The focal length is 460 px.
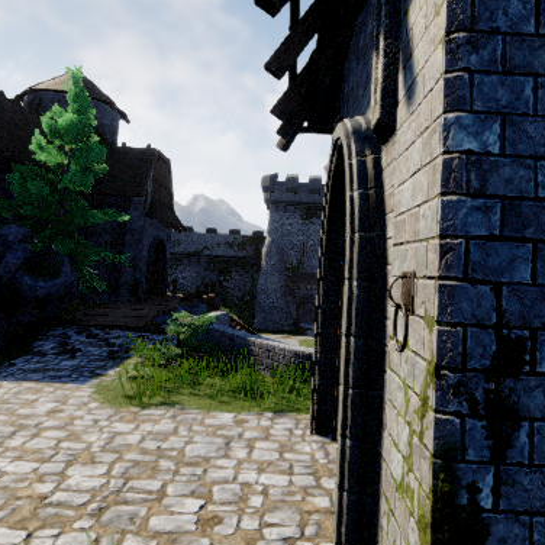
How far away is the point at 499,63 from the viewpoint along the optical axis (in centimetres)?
194

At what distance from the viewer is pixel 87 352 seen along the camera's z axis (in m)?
12.0

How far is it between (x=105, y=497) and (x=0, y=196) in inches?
654

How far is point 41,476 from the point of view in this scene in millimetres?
5250

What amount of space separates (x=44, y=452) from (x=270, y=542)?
10.3 feet

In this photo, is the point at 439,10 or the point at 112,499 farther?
the point at 112,499

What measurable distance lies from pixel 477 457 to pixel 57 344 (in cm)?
1331

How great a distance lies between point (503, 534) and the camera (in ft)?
6.46

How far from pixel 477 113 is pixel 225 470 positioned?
15.9ft

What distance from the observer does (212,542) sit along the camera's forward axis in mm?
4145

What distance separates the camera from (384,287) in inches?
131

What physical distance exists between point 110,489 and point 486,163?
15.7 feet

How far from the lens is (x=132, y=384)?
30.2 feet

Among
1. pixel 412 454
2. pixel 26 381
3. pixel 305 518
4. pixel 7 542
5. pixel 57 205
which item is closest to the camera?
pixel 412 454

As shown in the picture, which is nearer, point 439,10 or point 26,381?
point 439,10

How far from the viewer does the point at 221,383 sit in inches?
373

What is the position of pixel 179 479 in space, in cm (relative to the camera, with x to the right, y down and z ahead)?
(-99, 219, 530)

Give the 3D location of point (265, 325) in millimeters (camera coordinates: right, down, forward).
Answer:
(-566, 5443, 50737)

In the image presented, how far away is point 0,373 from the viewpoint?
10933 millimetres

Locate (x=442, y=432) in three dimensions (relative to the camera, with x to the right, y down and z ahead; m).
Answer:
(0.72, 0.66, 1.99)

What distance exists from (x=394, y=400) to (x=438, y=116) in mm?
1593

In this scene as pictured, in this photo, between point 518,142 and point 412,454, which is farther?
point 412,454

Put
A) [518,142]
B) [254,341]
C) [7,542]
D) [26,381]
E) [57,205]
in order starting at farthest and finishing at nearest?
[57,205] > [254,341] > [26,381] > [7,542] > [518,142]
